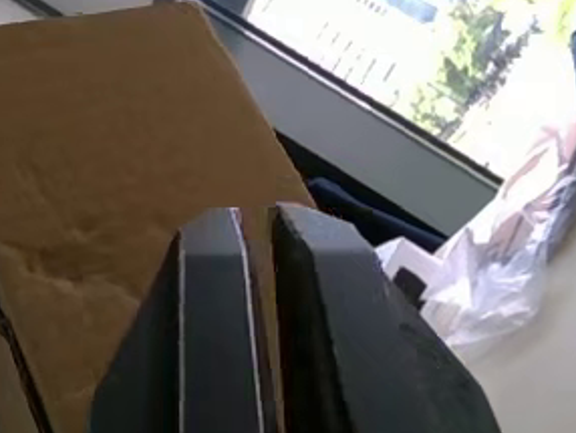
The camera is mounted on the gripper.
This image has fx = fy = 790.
Which is the more distant of the point at 218,299 and the point at 85,327? the point at 85,327
How far does the point at 562,119 lie from the point of view of this shot? approx. 661 mm
Distance between the point at 218,299 and the point at 562,119 please approx. 637 mm
Tell me the distance between the point at 85,327 and the point at 456,321. approx. 556 mm
Is the point at 43,212 more remote from the camera than the point at 407,270? (yes/no) no
I'd like the distance from the camera to the point at 210,278. approx. 76 mm
I'd like the distance from the camera to the point at 456,321. approx. 642 mm
